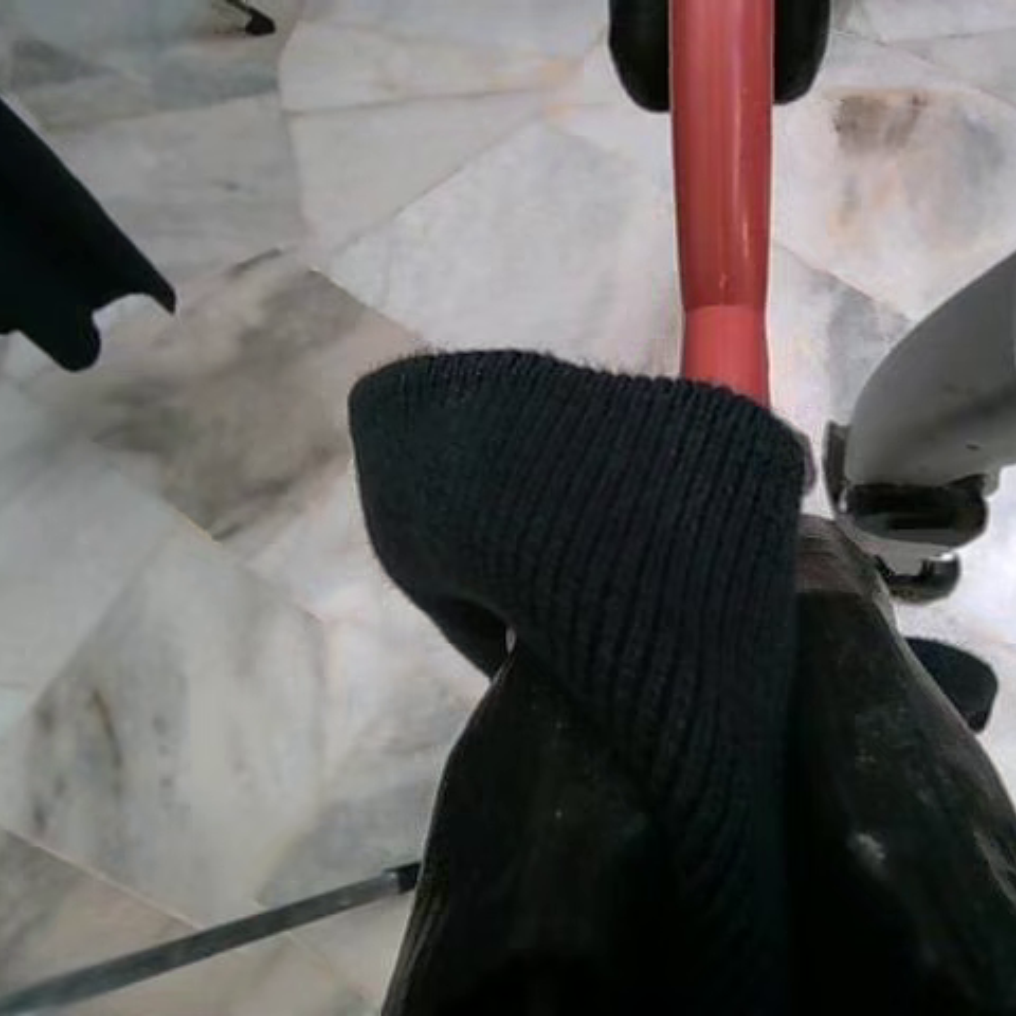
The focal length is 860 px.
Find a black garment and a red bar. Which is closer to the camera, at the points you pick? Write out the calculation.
Black garment: pixel (667, 835), depth ≈ 5.5 cm
Red bar: pixel (718, 37), depth ≈ 9.3 cm
Depths: 5.5 < 9.3
Closer to the camera: black garment
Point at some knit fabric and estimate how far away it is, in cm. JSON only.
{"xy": [606, 517], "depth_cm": 5.9}
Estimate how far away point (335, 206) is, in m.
1.032
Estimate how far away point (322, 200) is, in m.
1.037
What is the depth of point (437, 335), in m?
0.970
